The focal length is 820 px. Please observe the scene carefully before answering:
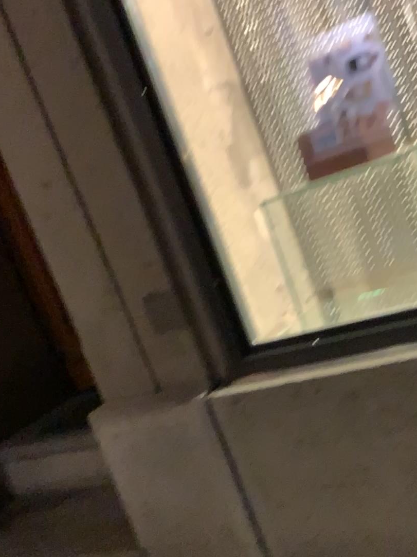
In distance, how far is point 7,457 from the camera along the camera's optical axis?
2556 millimetres

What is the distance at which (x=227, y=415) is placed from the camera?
1.66 m

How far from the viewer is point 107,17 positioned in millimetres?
1585

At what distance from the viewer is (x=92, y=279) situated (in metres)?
1.75

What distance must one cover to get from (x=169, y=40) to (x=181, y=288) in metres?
0.51

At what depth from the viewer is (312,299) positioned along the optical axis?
2148 millimetres

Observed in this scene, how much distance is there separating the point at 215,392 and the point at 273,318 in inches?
9.1

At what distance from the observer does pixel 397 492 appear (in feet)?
4.98

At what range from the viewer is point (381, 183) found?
204cm

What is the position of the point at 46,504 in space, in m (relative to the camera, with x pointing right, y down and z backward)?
(-0.48, 0.66, -2.41)

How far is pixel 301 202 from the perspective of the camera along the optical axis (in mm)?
2135

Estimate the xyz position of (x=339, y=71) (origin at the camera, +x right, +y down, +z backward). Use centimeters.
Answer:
(26, -41, -169)

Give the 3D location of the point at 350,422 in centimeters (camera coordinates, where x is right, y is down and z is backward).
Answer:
(27, 27, -152)

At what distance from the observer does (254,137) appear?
206 cm
